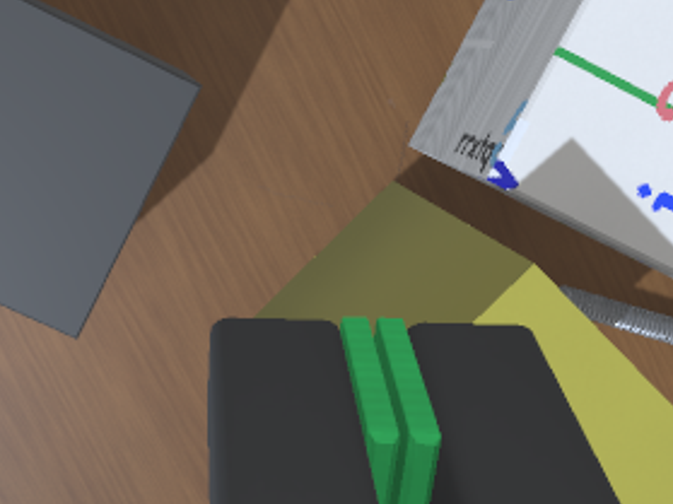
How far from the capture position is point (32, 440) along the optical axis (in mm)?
222

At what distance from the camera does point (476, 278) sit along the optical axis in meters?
0.164

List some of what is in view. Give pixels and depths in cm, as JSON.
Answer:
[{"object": "block", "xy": [8, 145], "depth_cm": 16.0}, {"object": "bolt", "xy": [662, 326], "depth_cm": 23.9}]

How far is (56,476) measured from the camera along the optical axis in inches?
8.86

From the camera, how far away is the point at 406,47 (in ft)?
0.721

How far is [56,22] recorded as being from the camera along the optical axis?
15.7 centimetres

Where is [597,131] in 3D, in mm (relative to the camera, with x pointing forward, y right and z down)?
(181, 44, -21)

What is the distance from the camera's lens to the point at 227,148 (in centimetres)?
21.7

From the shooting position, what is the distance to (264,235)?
223 mm

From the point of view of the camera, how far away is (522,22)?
196 millimetres
